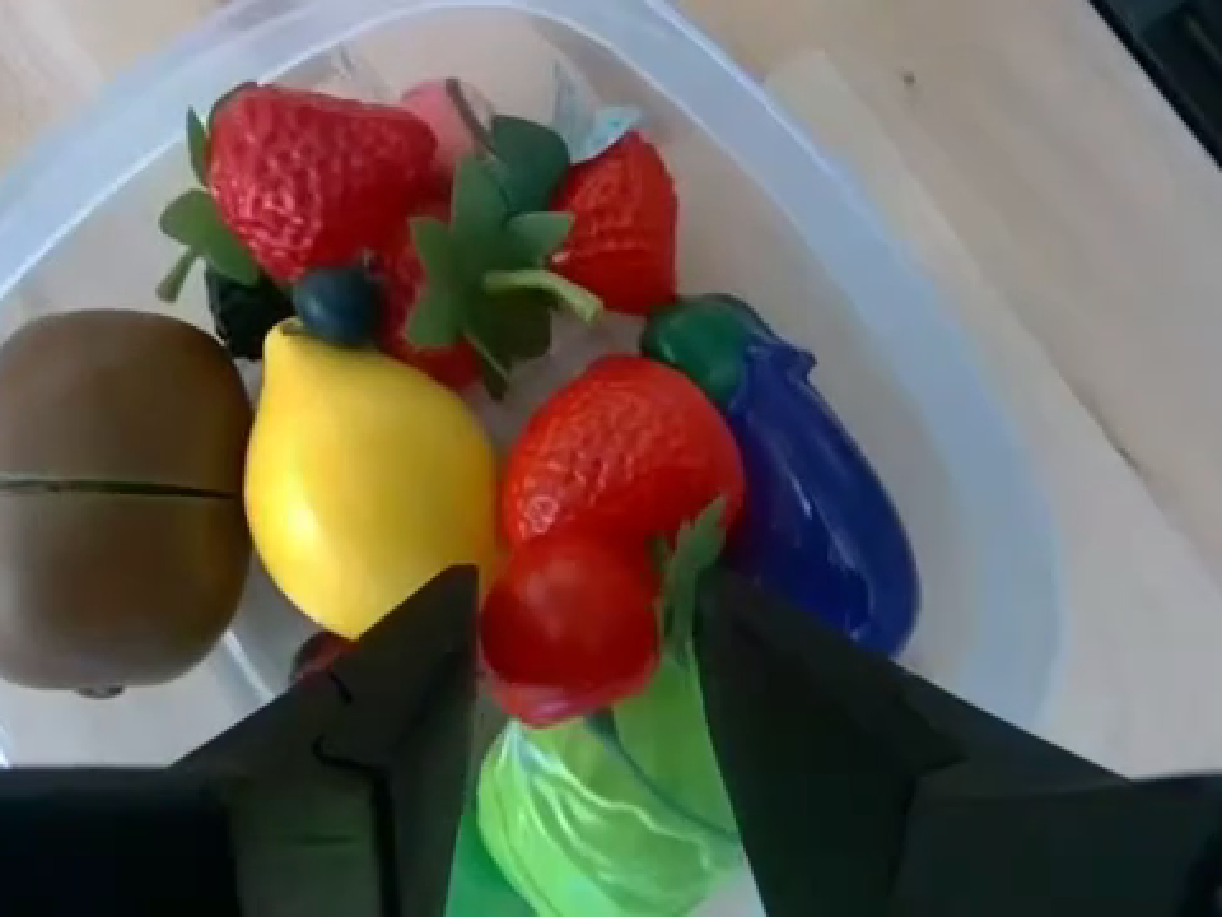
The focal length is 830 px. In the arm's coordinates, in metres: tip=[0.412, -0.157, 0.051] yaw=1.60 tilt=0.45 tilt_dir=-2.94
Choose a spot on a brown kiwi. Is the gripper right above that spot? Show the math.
Brown kiwi: pixel (95, 469)
Going straight down, the gripper lands at: (604, 610)
Error right in the image: about -0.075 m
Error up in the image: about 0.020 m
Image right, in the arm's axes = (cos(yaw), sin(yaw)) = (cos(1.60), sin(1.60)) = (-0.029, 1.000)
Image up, in the arm's axes = (-sin(yaw), cos(yaw)) = (-1.000, -0.029)
Move = error right * image right + error up * image up = -0.075 * (-0.029, 1.000) + 0.020 * (-1.000, -0.029) = (-0.018, -0.076) m
New position = tip + move = (0.412, -0.157) + (-0.018, -0.076) = (0.394, -0.233) m
Length of the move = sqrt((-0.018)^2 + (-0.076)^2) = 0.078 m
Lined up (within 0.02 m)? 0.078 >= 0.02, so no
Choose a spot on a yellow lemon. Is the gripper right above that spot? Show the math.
Yellow lemon: pixel (372, 467)
Going straight down, the gripper lands at: (604, 610)
Error right in the image: about -0.034 m
Error up in the image: about 0.020 m
Image right, in the arm's axes = (cos(yaw), sin(yaw)) = (cos(1.60), sin(1.60)) = (-0.029, 1.000)
Image up, in the arm's axes = (-sin(yaw), cos(yaw)) = (-1.000, -0.029)
Move = error right * image right + error up * image up = -0.034 * (-0.029, 1.000) + 0.020 * (-1.000, -0.029) = (-0.019, -0.035) m
New position = tip + move = (0.412, -0.157) + (-0.019, -0.035) = (0.393, -0.192) m
Length of the move = sqrt((-0.019)^2 + (-0.035)^2) = 0.040 m
Lined up (within 0.02 m)? 0.040 >= 0.02, so no
